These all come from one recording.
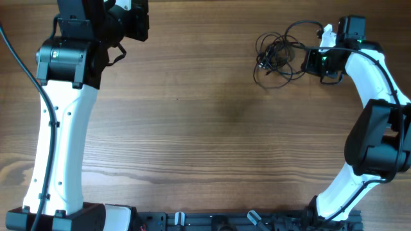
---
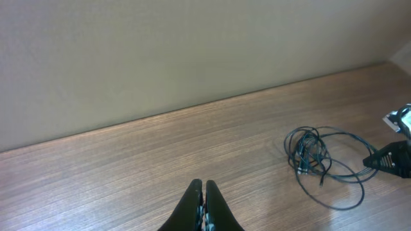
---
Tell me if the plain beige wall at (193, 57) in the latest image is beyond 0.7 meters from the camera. no
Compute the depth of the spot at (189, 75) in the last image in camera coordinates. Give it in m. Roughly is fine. ~0.52 meters
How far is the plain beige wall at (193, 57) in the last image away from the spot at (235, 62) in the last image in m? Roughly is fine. ~0.12 meters
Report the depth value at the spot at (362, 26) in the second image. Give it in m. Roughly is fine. ~0.60 meters
